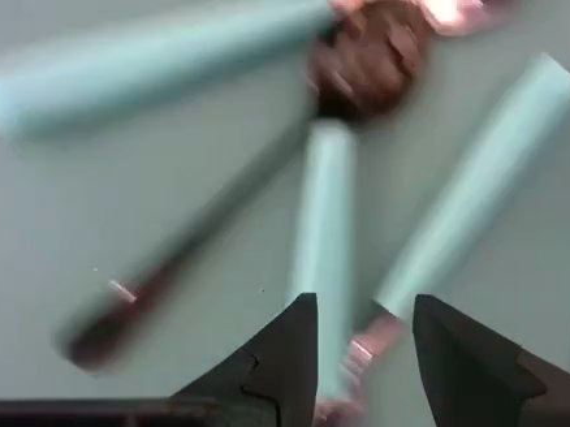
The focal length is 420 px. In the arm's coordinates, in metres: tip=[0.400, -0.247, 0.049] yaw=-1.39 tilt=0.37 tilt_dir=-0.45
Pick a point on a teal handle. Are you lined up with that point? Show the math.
Teal handle: at (322, 268)
Going straight down, the gripper lands at: (333, 286)
Gap right in the image ~ -0.004 m
Gap up in the image ~ 0.006 m
Image right, in the arm's axes = (cos(yaw), sin(yaw)) = (cos(-1.39), sin(-1.39)) = (0.180, -0.984)
Image up, in the arm's axes = (-sin(yaw), cos(yaw)) = (0.984, 0.180)
Move = gap right * image right + gap up * image up = -0.004 * (0.180, -0.984) + 0.006 * (0.984, 0.180) = (0.005, 0.005) m
Target = tip + move = (0.400, -0.247) + (0.005, 0.005) = (0.405, -0.242) m
Distance to move = sqrt(0.005**2 + 0.005**2) = 0.007 m
Lined up (within 0.02 m)? 0.007 < 0.02, so yes
